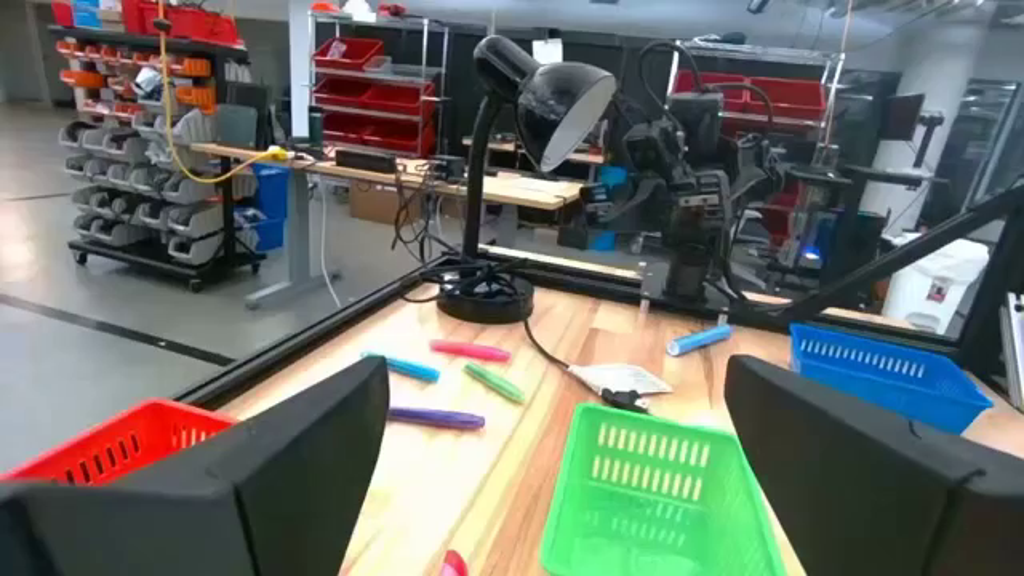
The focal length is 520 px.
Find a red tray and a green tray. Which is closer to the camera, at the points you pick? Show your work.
Red tray: at (360, 47), depth ~ 489.4 cm
Green tray: at (656, 512), depth ~ 35.3 cm
Compare the depths: 35.3 < 489.4
Closer to the camera: green tray
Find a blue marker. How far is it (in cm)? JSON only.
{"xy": [688, 343], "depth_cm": 61.5}
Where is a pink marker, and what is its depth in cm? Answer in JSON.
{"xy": [485, 352], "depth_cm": 54.5}
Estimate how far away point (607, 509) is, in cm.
35.0
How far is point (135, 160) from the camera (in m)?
2.623
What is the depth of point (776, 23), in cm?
431.2
